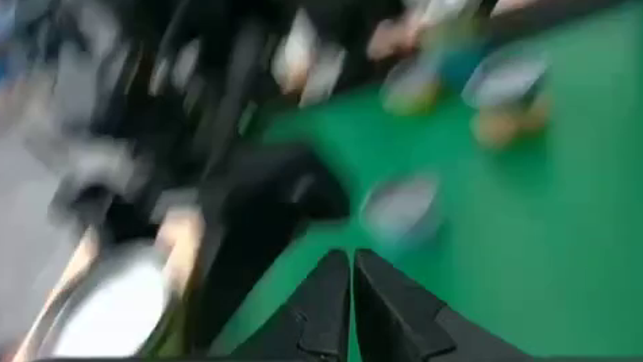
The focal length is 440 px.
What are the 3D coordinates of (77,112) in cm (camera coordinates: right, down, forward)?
(-12.7, -3.5, 22.4)

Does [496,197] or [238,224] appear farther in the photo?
[496,197]

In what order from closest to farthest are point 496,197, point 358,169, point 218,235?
point 218,235 → point 496,197 → point 358,169

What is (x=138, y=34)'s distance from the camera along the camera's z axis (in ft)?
0.748

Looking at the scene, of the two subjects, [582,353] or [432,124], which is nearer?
[582,353]

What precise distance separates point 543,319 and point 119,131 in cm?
29.0

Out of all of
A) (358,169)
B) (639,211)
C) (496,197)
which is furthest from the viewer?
(358,169)

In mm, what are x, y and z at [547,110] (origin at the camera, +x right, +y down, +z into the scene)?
(229, -72, 448)

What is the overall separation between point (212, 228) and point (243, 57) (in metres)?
0.120

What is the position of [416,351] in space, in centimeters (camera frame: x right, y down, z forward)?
(1.3, 2.3, 6.0)

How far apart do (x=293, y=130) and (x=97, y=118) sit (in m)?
0.420

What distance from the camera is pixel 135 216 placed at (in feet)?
0.833

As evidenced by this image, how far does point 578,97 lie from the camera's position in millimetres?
443

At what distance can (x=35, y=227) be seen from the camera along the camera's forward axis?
2919 mm

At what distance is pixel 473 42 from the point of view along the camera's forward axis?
0.505 meters

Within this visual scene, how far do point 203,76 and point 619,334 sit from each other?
301mm

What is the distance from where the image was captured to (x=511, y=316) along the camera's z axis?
309 mm

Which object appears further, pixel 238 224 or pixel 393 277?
pixel 238 224

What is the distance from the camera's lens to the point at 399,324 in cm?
6.7

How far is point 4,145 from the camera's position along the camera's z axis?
455.4 centimetres

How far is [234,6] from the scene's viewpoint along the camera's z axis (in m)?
0.283

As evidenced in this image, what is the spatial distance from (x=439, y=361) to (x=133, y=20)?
0.230 m

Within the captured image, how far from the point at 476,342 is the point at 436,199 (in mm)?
368
